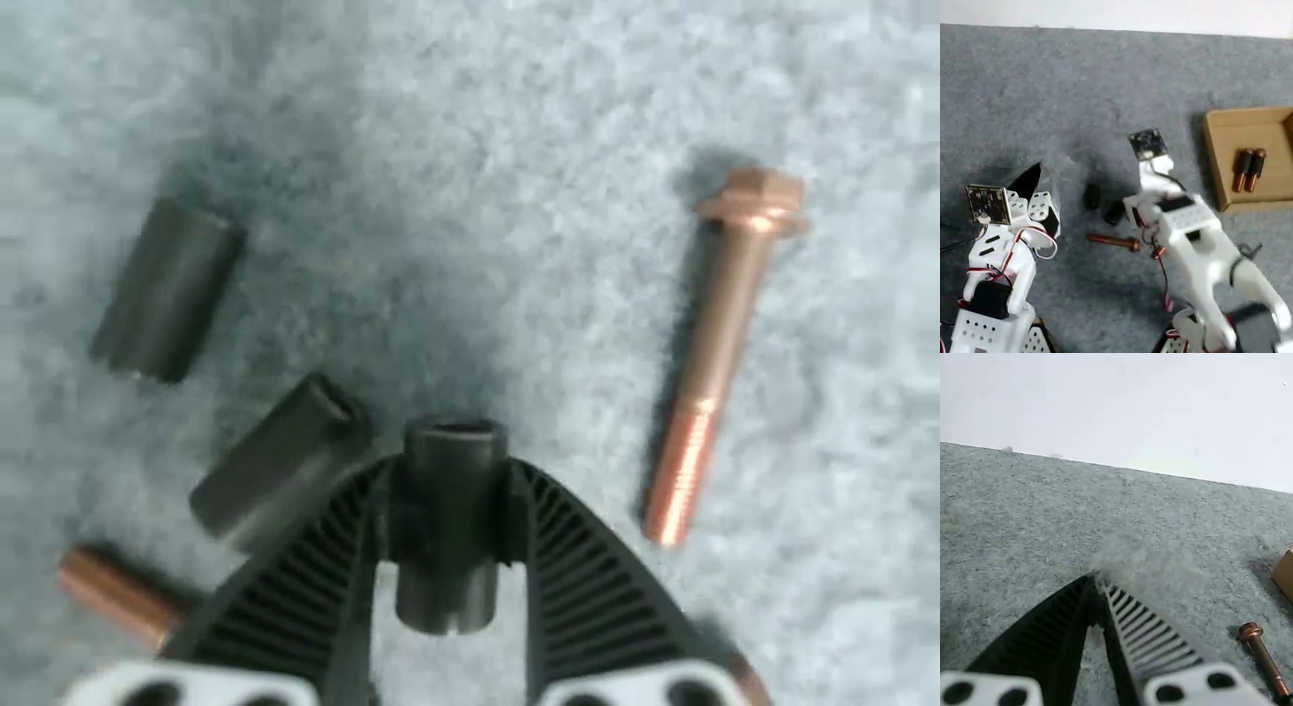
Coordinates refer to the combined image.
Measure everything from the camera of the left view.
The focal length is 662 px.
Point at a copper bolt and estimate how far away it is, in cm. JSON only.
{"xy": [728, 355], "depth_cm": 12.5}
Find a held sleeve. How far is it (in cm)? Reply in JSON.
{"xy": [444, 566], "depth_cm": 11.1}
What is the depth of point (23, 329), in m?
0.135
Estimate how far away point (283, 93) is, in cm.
13.3
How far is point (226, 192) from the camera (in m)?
0.133
